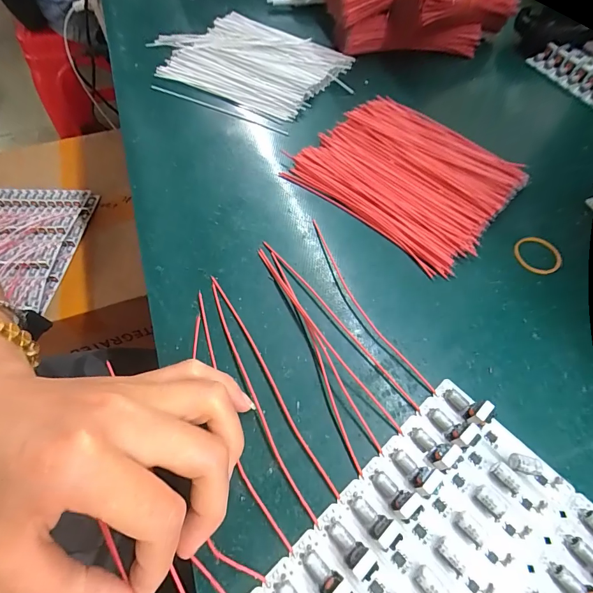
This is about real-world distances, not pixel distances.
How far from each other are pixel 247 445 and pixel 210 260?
0.120m

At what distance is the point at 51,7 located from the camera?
3.093ft

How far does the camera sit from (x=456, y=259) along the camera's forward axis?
0.805 feet

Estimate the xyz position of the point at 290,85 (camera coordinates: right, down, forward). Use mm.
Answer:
(-6, -206, 347)

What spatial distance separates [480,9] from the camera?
381 mm

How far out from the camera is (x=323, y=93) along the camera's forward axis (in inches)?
13.92

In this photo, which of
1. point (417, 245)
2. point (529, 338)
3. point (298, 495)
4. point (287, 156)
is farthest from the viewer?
point (287, 156)

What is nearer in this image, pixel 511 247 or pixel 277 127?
pixel 511 247

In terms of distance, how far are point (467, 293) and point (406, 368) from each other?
0.235ft

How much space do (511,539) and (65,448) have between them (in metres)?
0.190

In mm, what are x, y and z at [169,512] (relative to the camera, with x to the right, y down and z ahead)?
(-46, 79, 129)

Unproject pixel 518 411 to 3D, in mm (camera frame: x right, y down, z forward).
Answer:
(122, 63, 195)

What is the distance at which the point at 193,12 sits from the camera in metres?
0.424

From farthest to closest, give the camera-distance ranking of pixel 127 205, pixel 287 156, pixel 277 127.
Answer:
pixel 127 205, pixel 277 127, pixel 287 156

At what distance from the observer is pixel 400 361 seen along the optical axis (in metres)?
0.207

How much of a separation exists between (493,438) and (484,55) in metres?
0.451

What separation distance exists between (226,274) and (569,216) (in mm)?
265

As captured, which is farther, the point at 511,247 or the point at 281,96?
the point at 281,96

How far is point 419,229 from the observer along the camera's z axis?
25.7 cm

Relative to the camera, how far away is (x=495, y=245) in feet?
0.834

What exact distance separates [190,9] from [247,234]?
0.374m

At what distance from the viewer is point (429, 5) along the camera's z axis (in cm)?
33.8

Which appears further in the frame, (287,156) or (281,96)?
(281,96)
